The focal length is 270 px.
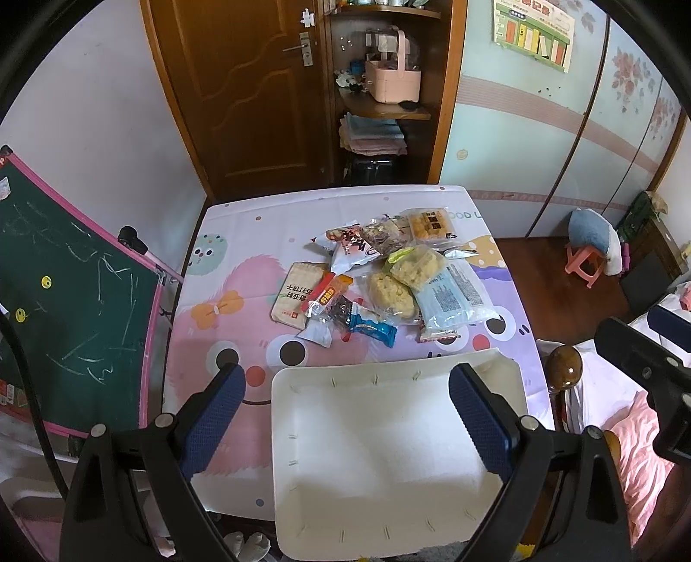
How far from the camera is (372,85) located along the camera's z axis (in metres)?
0.805

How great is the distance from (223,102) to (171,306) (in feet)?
3.594

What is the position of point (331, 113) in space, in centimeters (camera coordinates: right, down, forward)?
(-7.0, -97.1, 120.6)

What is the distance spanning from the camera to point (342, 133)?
118.3cm

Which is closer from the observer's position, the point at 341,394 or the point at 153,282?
the point at 341,394

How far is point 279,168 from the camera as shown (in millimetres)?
1477

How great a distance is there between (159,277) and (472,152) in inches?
47.03

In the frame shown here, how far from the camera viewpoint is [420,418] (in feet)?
1.108

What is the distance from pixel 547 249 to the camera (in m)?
1.346

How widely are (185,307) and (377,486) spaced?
17.85 inches

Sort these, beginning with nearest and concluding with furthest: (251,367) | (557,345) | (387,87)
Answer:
(251,367) < (557,345) < (387,87)

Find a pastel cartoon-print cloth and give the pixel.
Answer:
(225, 242)

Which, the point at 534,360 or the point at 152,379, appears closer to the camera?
the point at 534,360

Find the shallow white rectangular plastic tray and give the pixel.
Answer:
(388, 532)

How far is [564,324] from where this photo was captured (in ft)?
3.575

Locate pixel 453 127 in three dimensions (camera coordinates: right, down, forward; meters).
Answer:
(0.399, -0.603, 0.771)

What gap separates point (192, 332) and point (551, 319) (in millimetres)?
1555

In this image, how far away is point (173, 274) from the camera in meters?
0.696

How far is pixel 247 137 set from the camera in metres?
1.264
